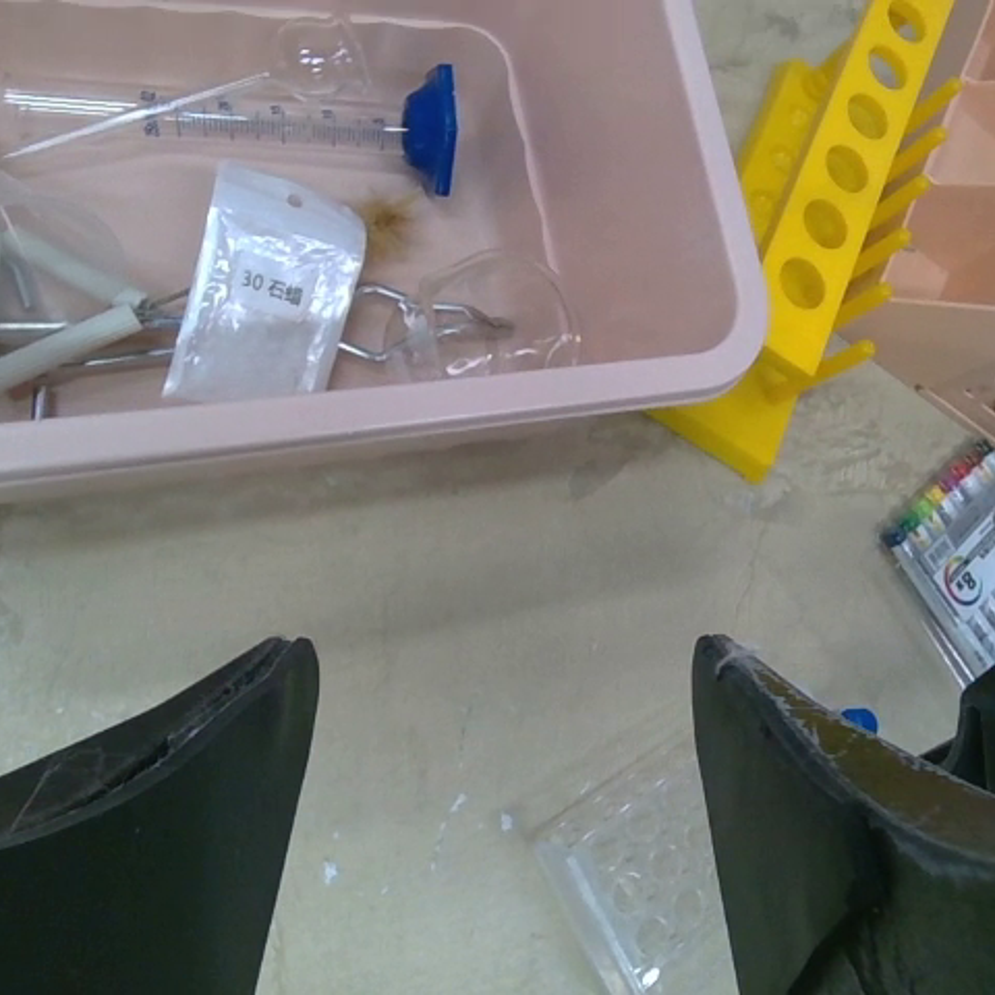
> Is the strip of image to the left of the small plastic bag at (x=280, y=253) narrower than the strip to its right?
yes
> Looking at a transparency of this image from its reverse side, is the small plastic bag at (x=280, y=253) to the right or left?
right
